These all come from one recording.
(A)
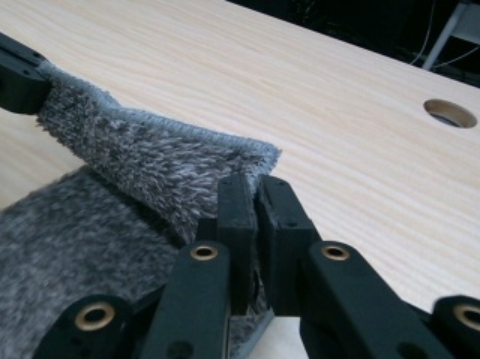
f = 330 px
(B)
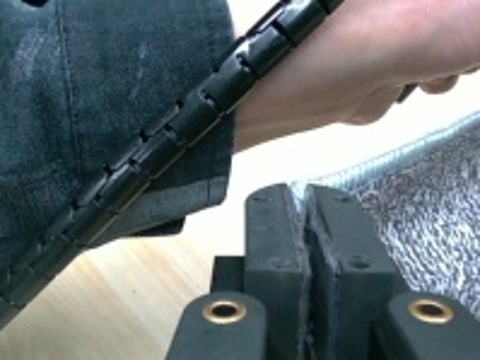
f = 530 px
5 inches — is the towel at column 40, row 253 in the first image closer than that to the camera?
No
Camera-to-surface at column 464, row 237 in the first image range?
8.6 inches
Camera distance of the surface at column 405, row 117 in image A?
12.4 inches
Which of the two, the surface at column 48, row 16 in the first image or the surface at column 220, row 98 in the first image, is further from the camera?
The surface at column 48, row 16 in the first image
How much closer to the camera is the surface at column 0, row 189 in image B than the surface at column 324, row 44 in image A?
11.3 inches
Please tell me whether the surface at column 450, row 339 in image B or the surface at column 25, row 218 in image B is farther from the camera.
The surface at column 25, row 218 in image B
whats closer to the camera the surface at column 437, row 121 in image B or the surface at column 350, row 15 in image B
The surface at column 350, row 15 in image B
